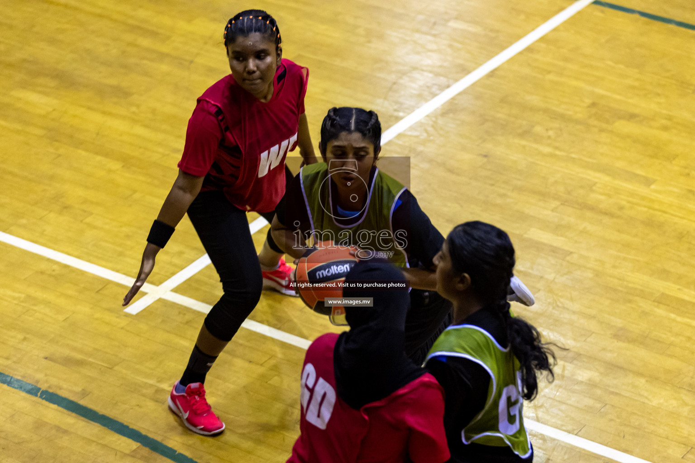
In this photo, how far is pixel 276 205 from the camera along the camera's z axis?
6.98 meters

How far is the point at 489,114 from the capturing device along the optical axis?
440 inches

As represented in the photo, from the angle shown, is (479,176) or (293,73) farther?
(479,176)

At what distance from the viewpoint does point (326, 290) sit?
5.68 m

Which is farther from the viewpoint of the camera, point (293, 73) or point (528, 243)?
point (528, 243)

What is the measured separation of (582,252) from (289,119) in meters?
2.93

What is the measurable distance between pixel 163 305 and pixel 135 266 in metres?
0.53

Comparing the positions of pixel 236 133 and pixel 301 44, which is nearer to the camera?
pixel 236 133

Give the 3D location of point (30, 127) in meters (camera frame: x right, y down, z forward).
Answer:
(-2.34, -0.77, 10.54)

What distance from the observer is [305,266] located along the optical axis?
585cm

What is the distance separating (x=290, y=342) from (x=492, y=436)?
3338 millimetres

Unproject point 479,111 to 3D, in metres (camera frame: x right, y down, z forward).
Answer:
(1.04, -0.94, 11.22)

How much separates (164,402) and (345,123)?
6.78 ft

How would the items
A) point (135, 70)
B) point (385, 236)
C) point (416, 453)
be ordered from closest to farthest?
1. point (416, 453)
2. point (385, 236)
3. point (135, 70)

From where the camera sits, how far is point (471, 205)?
30.9 feet

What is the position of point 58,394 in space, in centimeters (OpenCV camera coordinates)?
(-138, 78, 682)

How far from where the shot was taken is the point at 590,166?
10.2 meters

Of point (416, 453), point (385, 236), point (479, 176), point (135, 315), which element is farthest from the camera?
point (479, 176)

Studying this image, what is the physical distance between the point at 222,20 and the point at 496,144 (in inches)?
155

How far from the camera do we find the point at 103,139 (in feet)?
34.2

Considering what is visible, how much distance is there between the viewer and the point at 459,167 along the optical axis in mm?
10125

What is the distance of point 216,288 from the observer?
27.3ft

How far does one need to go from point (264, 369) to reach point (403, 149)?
351cm
